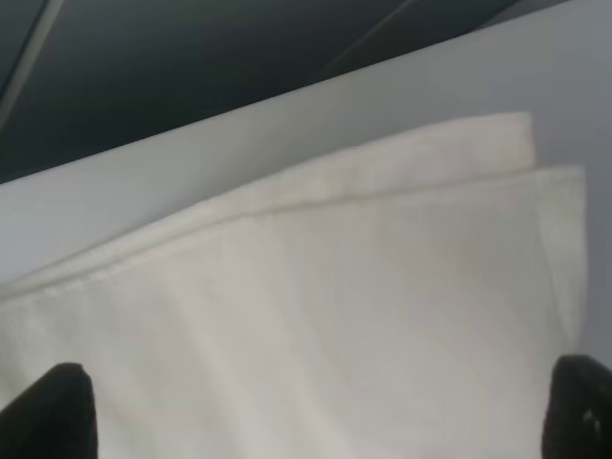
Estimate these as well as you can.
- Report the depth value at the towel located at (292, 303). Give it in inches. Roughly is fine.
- It's about 17 inches away.
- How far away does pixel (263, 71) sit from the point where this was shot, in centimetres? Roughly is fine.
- I'd estimate 81 centimetres.
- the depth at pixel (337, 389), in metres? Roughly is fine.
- 0.44 metres, roughly.
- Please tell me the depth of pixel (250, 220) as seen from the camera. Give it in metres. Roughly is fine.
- It's 0.43 metres away.
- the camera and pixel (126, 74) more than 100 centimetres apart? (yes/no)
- No
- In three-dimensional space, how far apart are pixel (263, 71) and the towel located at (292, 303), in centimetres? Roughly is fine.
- Around 43 centimetres.
